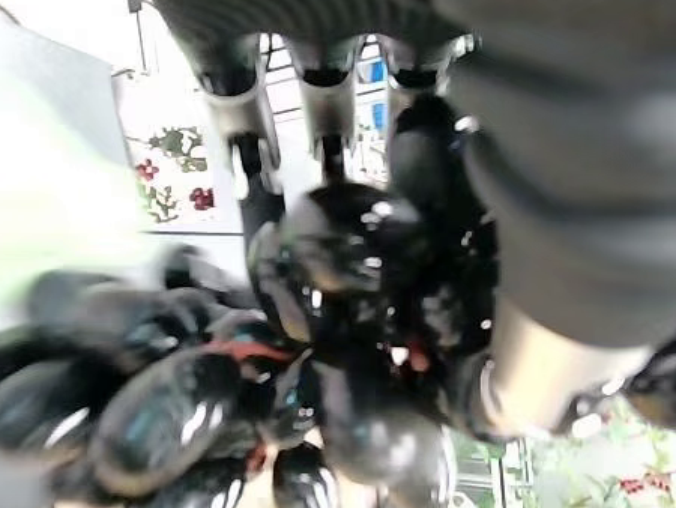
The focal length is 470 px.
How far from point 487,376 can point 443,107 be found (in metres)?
0.07

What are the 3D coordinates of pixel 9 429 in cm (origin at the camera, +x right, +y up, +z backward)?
(-6.2, -3.4, -9.3)

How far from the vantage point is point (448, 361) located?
0.326 ft

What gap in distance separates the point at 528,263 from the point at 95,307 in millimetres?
94

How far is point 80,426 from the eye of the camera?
0.318 ft

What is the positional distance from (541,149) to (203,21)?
0.187 ft

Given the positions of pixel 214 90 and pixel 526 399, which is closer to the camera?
pixel 526 399

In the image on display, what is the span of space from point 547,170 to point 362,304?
0.06 meters

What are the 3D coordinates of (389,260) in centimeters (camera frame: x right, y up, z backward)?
(1.1, -0.2, -10.0)

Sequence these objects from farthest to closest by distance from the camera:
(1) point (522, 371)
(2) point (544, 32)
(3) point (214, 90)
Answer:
(3) point (214, 90) → (1) point (522, 371) → (2) point (544, 32)

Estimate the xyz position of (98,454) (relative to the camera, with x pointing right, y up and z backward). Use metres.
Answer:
(-0.047, -0.040, -0.093)

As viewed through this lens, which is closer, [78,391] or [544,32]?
[544,32]

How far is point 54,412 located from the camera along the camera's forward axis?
0.10 meters

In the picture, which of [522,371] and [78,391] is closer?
[522,371]

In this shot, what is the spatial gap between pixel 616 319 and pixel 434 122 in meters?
0.08

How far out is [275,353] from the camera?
0.376ft

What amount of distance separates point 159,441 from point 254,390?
25mm

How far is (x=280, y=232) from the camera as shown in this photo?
109mm

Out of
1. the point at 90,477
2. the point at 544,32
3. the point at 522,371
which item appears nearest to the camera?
the point at 544,32

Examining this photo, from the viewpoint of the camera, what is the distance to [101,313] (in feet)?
0.36

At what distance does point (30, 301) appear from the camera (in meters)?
0.12

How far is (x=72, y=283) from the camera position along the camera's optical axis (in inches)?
4.80

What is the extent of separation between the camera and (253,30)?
83 millimetres
